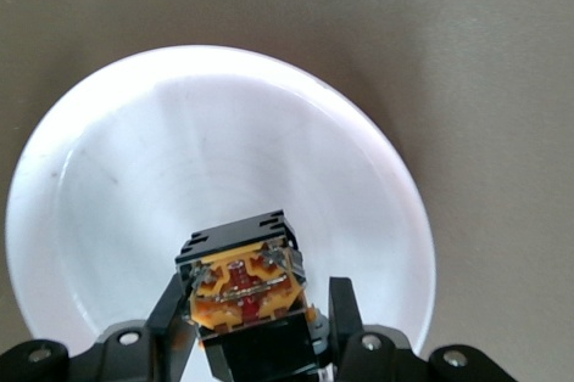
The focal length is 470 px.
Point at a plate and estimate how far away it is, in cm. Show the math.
Pixel: (178, 141)
Edge pixels: (9, 202), (420, 196)
Size in the image = sqrt((420 - 9)**2 + (202 - 196)**2) = 411 px
Physical size ~ 17.4 cm
Distance = focal length * physical size / size in the image = 470 * 17.4 / 411 = 19.9 cm
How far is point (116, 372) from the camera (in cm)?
10.5
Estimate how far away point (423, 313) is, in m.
0.189
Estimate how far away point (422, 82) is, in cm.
18.8
